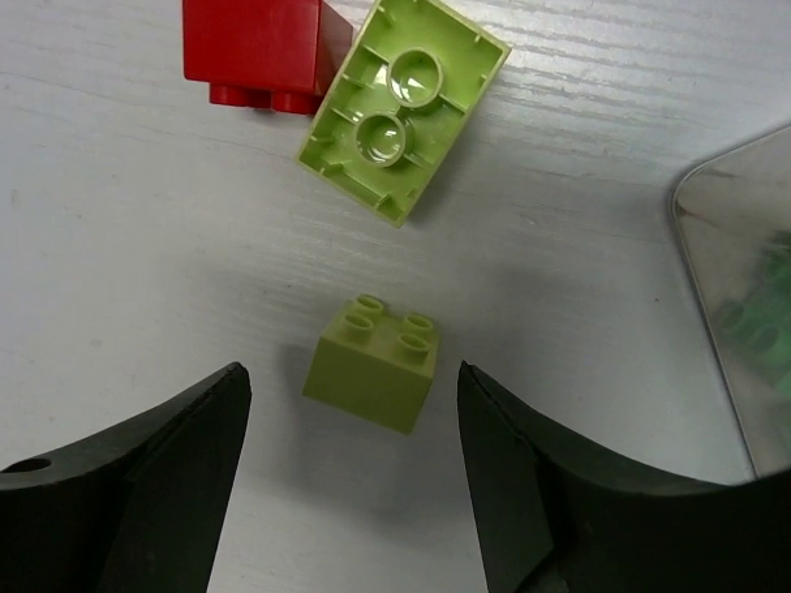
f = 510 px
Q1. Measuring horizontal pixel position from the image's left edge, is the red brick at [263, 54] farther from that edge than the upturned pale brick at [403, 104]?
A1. No.

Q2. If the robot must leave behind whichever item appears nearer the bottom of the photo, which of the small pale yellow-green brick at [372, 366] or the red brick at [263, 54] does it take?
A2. The red brick.

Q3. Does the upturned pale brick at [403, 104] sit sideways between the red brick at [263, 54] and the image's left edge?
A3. No.

